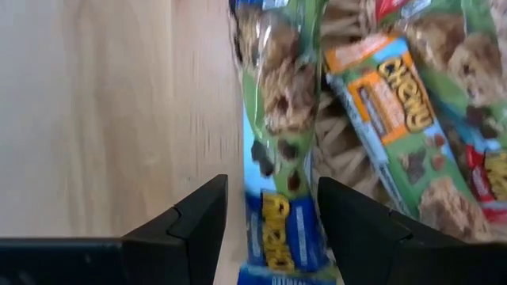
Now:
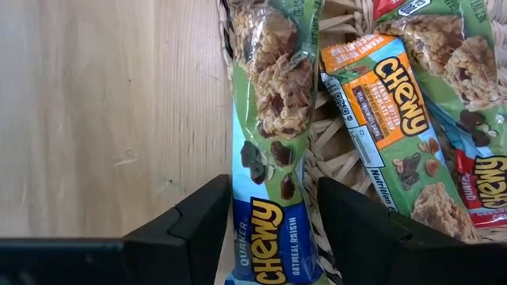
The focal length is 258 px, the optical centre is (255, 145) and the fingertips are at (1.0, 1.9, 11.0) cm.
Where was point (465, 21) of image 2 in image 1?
[467, 18]
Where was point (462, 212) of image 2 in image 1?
[472, 206]
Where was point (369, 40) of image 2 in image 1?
[372, 42]
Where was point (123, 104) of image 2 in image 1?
[147, 112]
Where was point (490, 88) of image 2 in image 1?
[495, 82]
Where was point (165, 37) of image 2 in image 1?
[182, 49]
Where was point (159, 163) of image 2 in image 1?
[179, 163]
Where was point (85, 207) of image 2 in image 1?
[116, 202]
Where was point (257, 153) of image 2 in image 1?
[266, 150]
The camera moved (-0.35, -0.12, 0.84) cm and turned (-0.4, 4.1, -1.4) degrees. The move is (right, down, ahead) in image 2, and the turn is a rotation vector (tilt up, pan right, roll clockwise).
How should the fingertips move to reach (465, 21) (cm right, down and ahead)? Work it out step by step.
Match in image 1: (467, 18)
Lens distortion: small
Corrected for the turn = (467, 18) rotated by (0.4, -4.1, 1.4) degrees = (441, 27)
Parallax in x = 441 - 465 = -24 px
Pixels from centre = 441 - 255 = 186 px
Depth = (focal length · move right - pixels from centre · move ahead) / parallax = (258 · (-0.35) - 186 · 0.84) / (-24) = (-90.3 - 156.24) / (-24) = -246.54 / (-24) = 10.3 cm
Right of the camera = (x - centre x) · depth / focal length = (465 - 255) · 10.3 / 258 = 8.4 cm
Down from the camera = (y - centre y) · depth / focal length = (21 - 145) · 10.3 / 258 = -5.0 cm
From the fingertips = (right, down, depth) - fingertips = (8.4, -5.0, 10.3) - (1.0, 1.9, 11.0) = (7.4, -6.9, -0.7) cm
Between the fingers? no
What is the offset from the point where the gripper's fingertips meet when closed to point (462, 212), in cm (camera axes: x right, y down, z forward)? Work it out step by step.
Match in image 1: (472, 206)
Lens distortion: small
Corrected for the turn = (472, 206) rotated by (0.4, -4.1, 1.4) degrees = (440, 206)
Parallax in x = 440 - 462 = -22 px
Pixels from centre = 440 - 255 = 185 px
Depth = (focal length · move right - pixels from centre · move ahead) / parallax = (258 · (-0.35) - 185 · 0.84) / (-22) = (-90.3 - 155.4) / (-22) = -245.7 / (-22) = 11.2 cm
Right of the camera ≈ 9.1 cm
Down from the camera ≈ 3.0 cm
From the fingertips = (right, down, depth) - fingertips = (9.1, 3.0, 11.2) - (1.0, 1.9, 11.0) = (8.1, 1.1, 0.2) cm
Between the fingers? no
